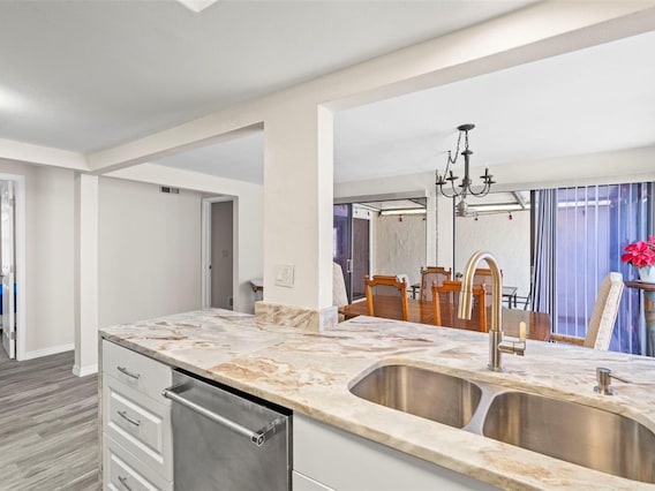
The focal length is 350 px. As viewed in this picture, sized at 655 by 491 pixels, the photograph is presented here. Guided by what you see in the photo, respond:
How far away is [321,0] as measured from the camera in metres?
1.19

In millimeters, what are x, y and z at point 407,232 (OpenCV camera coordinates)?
(1739, -289, 7626)

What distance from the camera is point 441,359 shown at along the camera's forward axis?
1240mm

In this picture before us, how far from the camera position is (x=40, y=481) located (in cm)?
188

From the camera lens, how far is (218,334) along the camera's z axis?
5.28ft

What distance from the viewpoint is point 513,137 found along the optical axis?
311 centimetres

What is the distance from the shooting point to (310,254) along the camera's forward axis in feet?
5.70

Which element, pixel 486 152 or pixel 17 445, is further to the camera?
pixel 486 152

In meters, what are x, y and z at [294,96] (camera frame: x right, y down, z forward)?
(-0.17, -0.77, 1.80)

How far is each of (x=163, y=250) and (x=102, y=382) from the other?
3699mm

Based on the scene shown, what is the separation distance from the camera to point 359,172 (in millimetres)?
4619

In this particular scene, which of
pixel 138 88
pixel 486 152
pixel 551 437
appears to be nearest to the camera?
pixel 551 437

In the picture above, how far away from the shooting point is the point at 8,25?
133cm

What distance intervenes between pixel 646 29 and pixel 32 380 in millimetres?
4709

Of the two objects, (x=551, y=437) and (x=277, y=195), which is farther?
(x=277, y=195)

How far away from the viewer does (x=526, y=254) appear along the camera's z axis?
678 centimetres

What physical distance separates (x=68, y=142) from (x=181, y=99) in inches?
61.9

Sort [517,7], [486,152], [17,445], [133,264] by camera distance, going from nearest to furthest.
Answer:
[517,7], [17,445], [486,152], [133,264]

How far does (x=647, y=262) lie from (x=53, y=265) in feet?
19.2

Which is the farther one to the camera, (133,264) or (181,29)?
(133,264)

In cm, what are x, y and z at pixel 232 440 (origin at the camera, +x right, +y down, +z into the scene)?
(-29, 60, 107)

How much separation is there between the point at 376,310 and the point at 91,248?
115 inches

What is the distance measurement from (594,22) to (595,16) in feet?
0.05
